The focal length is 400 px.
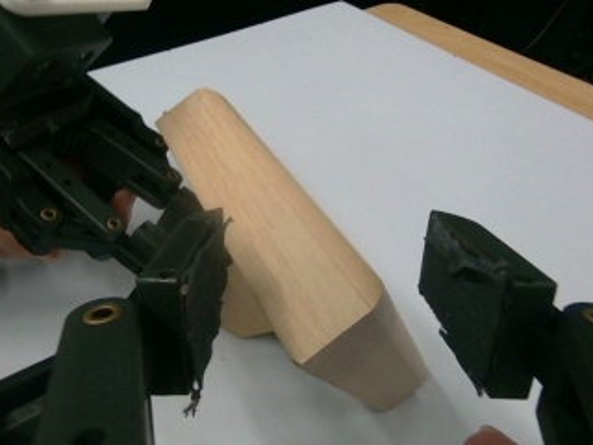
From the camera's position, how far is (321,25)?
49.6 centimetres

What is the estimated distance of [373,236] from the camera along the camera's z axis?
26.7 centimetres

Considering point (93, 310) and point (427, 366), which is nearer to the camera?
point (93, 310)

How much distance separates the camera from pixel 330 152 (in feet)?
1.069

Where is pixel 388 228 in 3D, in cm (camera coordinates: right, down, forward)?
(6.1, 0.4, 27.1)

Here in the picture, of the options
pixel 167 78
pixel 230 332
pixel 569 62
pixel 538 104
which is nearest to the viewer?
pixel 230 332

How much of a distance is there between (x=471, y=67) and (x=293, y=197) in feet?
1.243

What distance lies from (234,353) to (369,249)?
10.6cm

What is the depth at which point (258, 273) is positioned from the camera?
0.111 meters

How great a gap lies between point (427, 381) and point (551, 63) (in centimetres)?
150.2

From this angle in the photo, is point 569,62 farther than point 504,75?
Yes

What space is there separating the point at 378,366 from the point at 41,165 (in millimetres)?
144

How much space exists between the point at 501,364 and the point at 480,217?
22.2cm

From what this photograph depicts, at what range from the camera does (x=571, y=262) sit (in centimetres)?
25.1

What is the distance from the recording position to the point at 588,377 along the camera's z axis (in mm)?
56

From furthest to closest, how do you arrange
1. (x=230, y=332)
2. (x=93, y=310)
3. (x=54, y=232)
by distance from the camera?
(x=230, y=332), (x=54, y=232), (x=93, y=310)

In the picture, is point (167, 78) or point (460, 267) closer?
point (460, 267)

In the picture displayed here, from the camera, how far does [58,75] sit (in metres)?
0.168

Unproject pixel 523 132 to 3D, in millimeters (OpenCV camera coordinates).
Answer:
(189, -75, 340)

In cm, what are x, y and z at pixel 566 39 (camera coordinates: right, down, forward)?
(84.5, -57.3, 127.9)

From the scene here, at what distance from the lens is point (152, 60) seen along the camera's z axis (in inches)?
17.42

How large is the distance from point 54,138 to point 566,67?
175.6 centimetres

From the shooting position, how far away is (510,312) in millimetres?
70
